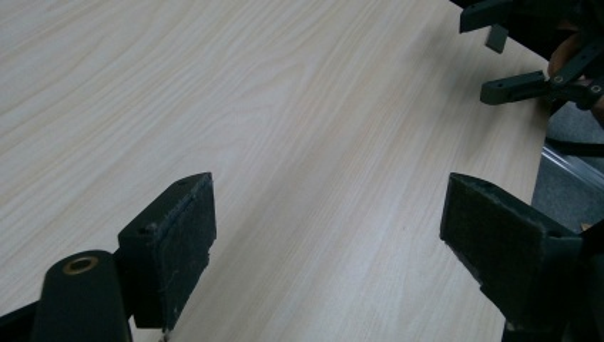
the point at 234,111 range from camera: 24.5 cm.
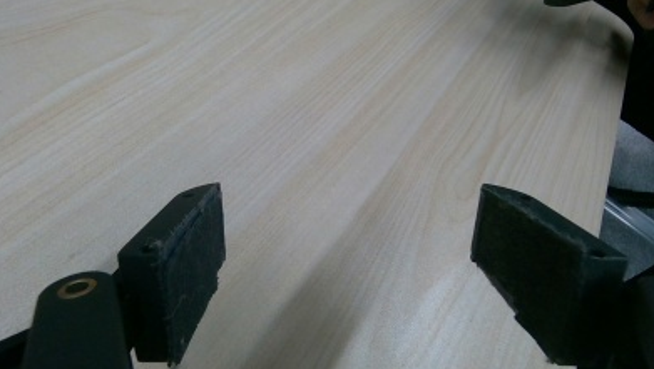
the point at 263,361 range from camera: 11.4 cm.
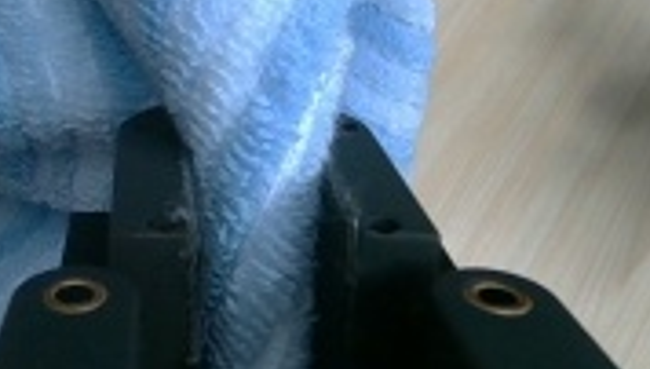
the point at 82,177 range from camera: 11.0 cm.
